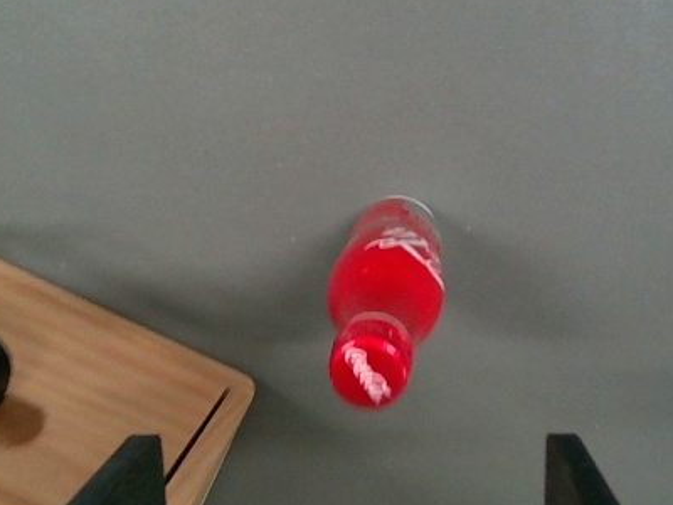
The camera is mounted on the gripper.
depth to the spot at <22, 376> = 0.331 m.
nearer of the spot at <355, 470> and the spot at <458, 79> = The spot at <458, 79>.
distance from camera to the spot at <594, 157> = 0.365 m.
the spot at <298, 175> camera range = 0.388 m.
